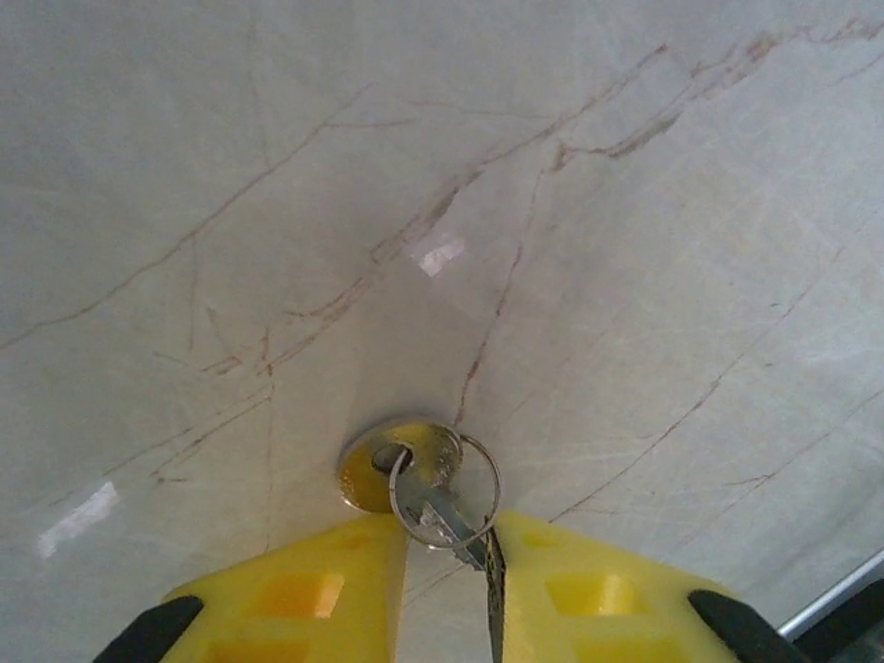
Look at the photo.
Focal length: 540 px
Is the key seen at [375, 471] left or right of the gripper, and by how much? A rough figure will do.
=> Looks like 1 cm left.
